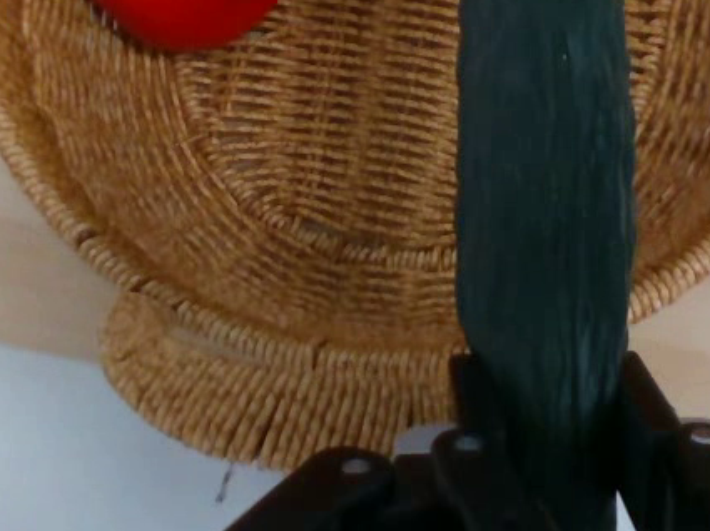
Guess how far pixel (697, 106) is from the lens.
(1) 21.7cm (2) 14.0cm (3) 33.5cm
3

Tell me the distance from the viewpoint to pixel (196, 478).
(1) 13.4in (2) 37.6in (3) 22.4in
1

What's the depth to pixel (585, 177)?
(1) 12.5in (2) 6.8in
2

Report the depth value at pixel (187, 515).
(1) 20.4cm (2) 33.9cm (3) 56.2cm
2

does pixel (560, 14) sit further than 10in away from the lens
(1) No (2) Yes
1

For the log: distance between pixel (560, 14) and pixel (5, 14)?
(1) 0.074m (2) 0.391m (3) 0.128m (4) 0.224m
4

